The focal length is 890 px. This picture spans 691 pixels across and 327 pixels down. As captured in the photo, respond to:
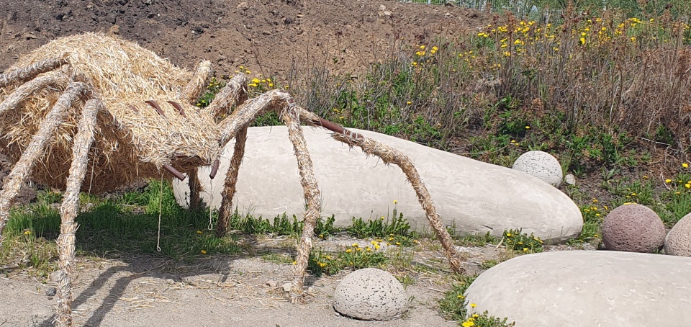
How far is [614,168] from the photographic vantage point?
8903mm

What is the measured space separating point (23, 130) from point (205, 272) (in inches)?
64.8

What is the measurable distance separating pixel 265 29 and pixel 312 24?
33.7 inches

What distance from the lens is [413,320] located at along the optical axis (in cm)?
535

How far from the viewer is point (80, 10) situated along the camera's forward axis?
11.4m

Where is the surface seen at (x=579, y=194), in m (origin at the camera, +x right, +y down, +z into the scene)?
(2.17, 0.29, 8.51)

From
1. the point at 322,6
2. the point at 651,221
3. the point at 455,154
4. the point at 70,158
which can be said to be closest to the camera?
the point at 70,158

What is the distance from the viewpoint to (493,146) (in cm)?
923

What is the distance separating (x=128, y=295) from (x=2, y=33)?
19.9 feet

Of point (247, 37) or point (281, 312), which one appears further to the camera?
point (247, 37)

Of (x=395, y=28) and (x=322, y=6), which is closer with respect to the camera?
(x=395, y=28)

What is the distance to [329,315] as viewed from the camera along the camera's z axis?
17.5 feet

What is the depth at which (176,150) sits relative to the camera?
4.93m

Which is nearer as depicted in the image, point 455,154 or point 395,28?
point 455,154

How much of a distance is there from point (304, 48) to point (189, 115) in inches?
274

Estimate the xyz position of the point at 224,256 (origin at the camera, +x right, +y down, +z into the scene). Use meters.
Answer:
(-0.87, 0.66, 6.36)

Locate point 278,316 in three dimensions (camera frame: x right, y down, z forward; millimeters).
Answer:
(-398, 892, 5225)

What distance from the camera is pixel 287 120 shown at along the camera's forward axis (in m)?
5.59

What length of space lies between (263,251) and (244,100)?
112cm

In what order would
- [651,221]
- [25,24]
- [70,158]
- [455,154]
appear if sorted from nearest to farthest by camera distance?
[70,158], [651,221], [455,154], [25,24]

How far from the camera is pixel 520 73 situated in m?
9.82

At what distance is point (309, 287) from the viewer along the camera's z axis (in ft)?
19.2

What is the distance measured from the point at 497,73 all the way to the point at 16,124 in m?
6.21
